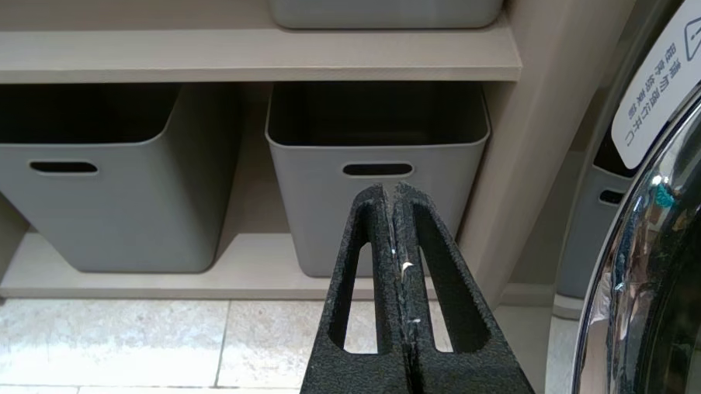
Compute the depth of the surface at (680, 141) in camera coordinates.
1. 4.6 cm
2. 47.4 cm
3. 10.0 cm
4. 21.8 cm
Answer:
4
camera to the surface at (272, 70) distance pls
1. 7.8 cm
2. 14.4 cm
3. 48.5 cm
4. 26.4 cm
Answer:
3
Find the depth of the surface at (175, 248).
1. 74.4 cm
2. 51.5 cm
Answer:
1
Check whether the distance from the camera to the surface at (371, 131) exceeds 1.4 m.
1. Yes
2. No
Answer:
2
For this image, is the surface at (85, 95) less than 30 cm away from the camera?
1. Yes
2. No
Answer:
2
